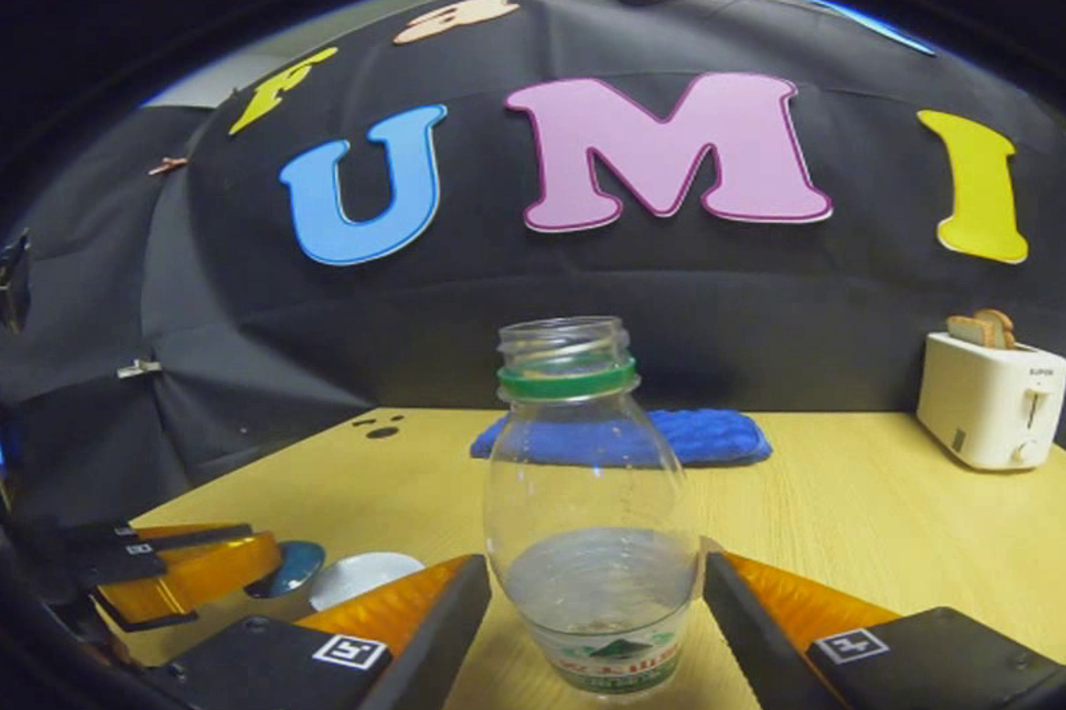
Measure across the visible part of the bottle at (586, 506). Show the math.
Actual size ≈ 6.4 cm
Edges: (485, 527), (683, 487)
Size in the image = √((683 - 485)² + (527 - 487)²) = 202 px
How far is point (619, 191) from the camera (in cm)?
45.3
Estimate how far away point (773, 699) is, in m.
0.075
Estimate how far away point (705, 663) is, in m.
0.199
